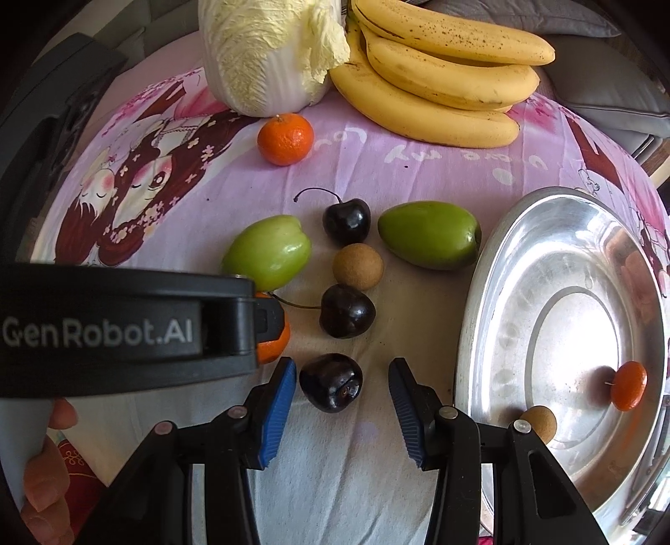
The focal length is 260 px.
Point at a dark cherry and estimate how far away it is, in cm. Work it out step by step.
Position in the image: (331, 382)
Edge pixels: (308, 399), (356, 362)
Size in pixels = √((356 − 308)² + (399 − 362)²) = 61 px
True size ≈ 2.9 cm
Distance = focal length × true size ÷ size in pixels = 260 × 2.9 ÷ 61 = 12.4 cm
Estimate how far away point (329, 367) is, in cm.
11.7
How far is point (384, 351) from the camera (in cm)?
13.3
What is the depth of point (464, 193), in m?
0.152
